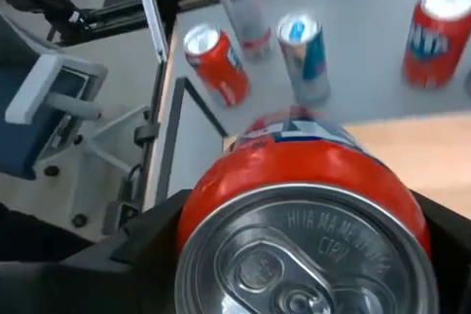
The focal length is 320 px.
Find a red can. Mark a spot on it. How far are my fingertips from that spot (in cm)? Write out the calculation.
Where the fingertips would meet: pixel (276, 202), depth ≈ 10.9 cm
Red can: pixel (210, 54), depth ≈ 41.5 cm
Ahead = object depth − fingertip depth = 41.5 − 10.9 = 30.6 cm
Right of the fingertips ≈ -5.7 cm
Down from the fingertips ≈ -14.3 cm
Straight-line distance = √(ahead² + right² + down²) = √(30.6² + (-5.7)² + (-14.3)²) = 34.3 cm
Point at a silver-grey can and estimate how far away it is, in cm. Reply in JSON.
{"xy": [299, 29], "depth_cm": 36.5}
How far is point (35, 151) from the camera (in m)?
1.061
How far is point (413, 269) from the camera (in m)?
0.063
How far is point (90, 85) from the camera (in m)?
1.209
